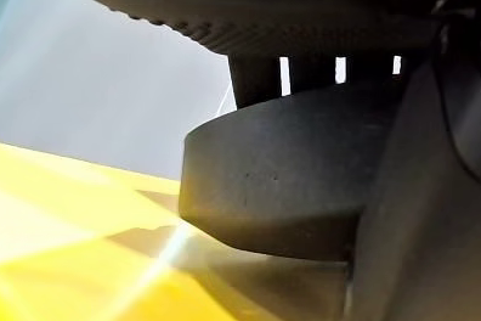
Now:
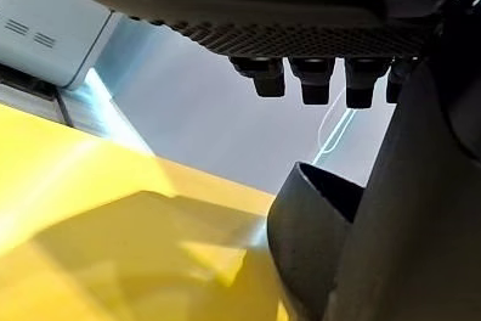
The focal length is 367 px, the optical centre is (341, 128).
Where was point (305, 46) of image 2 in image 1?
on the gripper
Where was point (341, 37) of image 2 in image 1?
on the gripper
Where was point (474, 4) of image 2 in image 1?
on the gripper
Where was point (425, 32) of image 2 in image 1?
on the gripper
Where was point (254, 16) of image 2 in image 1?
on the gripper
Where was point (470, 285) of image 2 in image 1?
on the gripper
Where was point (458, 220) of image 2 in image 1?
on the gripper
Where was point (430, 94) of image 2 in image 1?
on the gripper
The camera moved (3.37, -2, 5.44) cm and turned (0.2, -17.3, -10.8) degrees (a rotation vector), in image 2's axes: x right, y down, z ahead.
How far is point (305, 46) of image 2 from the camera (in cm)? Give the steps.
In image 1: it moves with the camera, so can't triangulate
Depth by eye ≈ 8.2 cm
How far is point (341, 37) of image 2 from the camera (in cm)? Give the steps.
In image 1: it moves with the camera, so can't triangulate
Depth by eye ≈ 7.5 cm
